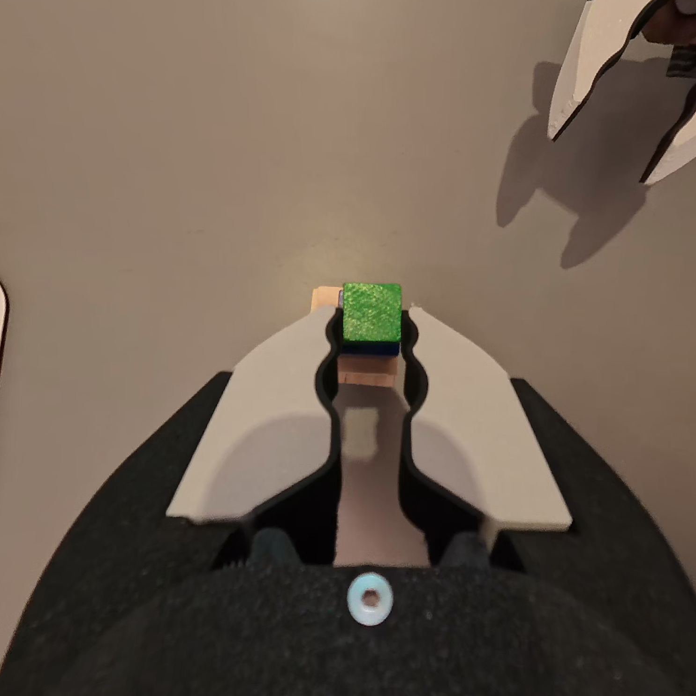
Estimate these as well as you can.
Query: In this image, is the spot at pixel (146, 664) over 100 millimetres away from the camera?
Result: no
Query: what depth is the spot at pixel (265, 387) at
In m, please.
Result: 0.091 metres
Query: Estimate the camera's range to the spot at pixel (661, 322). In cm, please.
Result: 26.4 centimetres
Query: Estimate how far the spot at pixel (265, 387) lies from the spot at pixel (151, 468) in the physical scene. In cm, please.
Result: 2.8 centimetres
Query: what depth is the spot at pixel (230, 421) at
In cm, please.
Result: 8.2 centimetres
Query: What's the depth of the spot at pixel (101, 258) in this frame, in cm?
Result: 26.3 centimetres
